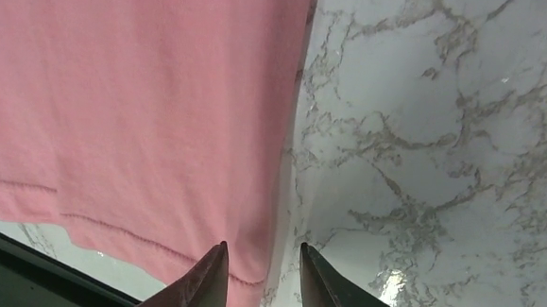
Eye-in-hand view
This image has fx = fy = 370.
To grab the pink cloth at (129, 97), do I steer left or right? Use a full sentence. To grasp the pink cloth, the jaws have to slide left.
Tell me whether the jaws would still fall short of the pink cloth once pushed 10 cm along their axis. No
